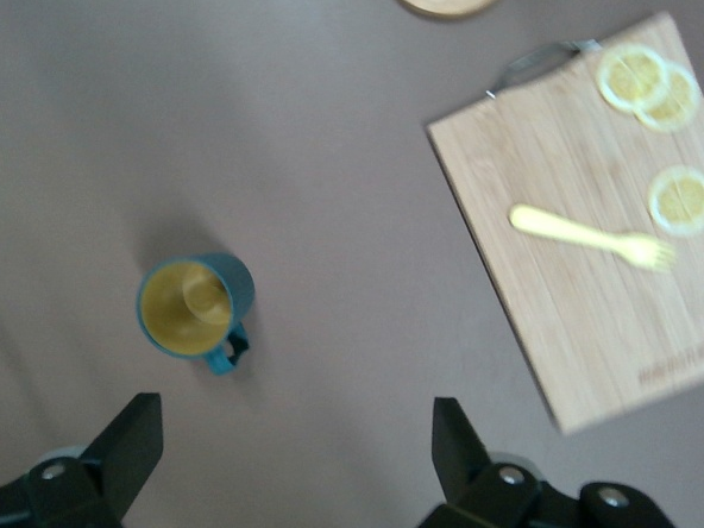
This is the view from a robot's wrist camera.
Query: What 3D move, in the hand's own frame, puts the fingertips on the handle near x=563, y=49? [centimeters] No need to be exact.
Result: Right: 23 cm, up: 23 cm, forward: 29 cm.
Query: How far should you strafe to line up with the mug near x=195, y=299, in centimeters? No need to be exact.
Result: Left: 12 cm.
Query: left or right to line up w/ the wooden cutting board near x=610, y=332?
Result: Right.
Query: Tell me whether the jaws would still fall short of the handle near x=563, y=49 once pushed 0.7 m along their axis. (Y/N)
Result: N.
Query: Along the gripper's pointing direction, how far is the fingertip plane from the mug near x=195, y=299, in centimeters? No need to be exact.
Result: 30 cm.
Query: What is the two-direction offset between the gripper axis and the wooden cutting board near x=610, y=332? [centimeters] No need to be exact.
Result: Right: 28 cm, down: 4 cm.
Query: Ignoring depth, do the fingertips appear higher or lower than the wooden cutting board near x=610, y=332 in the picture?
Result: Lower.
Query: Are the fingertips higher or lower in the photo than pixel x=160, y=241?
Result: Lower.
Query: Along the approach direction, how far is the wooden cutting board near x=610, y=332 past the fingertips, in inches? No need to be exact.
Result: 11 in.
